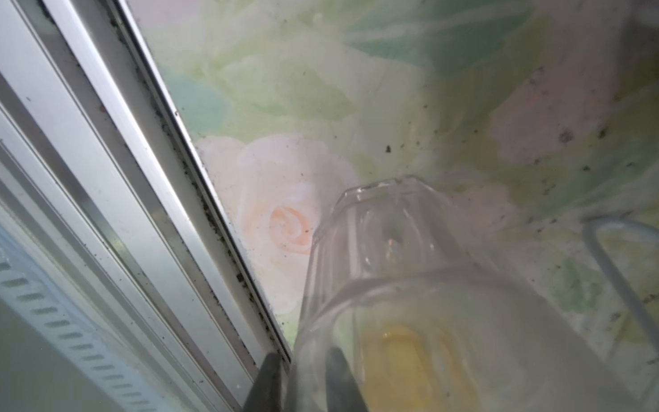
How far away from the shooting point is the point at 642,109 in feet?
0.362

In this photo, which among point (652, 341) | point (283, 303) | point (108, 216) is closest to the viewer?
point (108, 216)

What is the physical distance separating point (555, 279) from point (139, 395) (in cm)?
26.6

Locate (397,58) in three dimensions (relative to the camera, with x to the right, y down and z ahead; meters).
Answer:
(0.021, -0.045, 0.098)

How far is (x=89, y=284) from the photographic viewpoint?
14.8 cm

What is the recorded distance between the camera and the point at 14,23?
0.087 metres

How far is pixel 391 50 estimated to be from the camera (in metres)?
0.096

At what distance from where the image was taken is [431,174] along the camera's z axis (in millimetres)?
121

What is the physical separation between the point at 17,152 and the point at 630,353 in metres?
0.318

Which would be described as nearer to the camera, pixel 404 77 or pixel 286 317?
pixel 404 77

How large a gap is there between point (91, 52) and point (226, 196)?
6.5 centimetres

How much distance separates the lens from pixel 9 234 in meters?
0.129

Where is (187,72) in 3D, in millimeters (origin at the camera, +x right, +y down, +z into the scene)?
(-48, -42, 96)

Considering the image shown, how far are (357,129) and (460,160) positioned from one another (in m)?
0.041

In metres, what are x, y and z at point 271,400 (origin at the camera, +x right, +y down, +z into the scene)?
(-0.014, 0.044, 0.073)

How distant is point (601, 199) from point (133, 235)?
20.0cm

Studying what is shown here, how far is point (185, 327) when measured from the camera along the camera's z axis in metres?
0.170

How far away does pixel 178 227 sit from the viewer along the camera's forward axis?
0.132 metres

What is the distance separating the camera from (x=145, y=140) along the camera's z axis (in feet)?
0.359

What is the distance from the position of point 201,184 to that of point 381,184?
7.6 centimetres

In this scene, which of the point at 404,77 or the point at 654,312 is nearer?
the point at 404,77

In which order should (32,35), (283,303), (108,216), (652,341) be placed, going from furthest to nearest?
(652,341) > (283,303) > (108,216) > (32,35)
